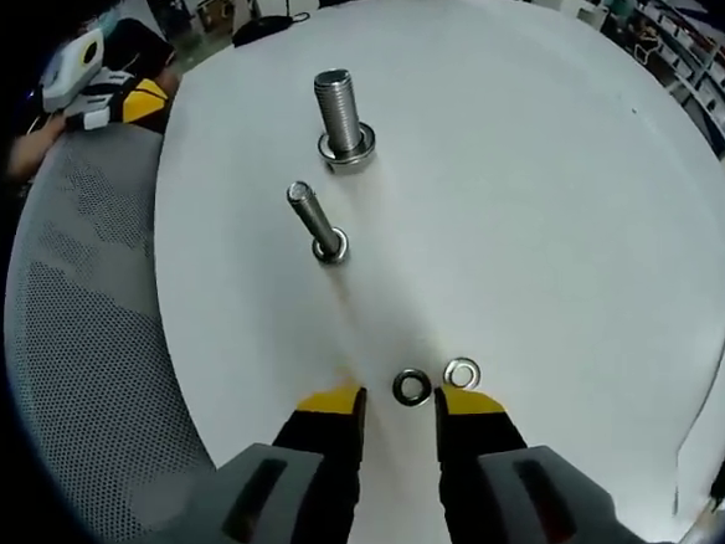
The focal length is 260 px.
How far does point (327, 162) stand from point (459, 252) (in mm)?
107

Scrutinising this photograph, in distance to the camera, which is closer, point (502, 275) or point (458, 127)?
point (502, 275)

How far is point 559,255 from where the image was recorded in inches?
5.15

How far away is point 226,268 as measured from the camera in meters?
0.155

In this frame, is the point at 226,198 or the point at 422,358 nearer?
the point at 422,358

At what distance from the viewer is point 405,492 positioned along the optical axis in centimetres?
10.4

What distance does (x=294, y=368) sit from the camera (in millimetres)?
132

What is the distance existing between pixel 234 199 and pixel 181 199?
65mm

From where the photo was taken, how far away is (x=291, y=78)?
21.6cm

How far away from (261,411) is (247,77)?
13.72 inches

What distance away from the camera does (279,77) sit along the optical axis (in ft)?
0.724

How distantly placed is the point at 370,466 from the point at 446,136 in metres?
0.218

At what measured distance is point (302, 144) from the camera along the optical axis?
0.178 meters

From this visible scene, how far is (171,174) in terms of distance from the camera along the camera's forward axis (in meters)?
0.197

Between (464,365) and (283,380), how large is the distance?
9.7cm

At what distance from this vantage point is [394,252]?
14.4 centimetres

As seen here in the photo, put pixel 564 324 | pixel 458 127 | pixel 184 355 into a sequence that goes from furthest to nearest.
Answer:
pixel 458 127
pixel 184 355
pixel 564 324

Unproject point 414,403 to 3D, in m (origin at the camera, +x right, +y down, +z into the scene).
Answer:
(0.025, 0.066, 0.119)

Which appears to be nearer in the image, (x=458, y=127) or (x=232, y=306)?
(x=232, y=306)

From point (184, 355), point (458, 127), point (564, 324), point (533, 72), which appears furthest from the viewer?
point (533, 72)

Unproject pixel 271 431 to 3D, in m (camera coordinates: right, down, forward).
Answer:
(-0.054, 0.090, 0.123)

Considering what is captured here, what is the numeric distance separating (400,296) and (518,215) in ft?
0.302

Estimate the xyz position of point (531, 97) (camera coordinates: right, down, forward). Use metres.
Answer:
(0.162, -0.176, 0.175)
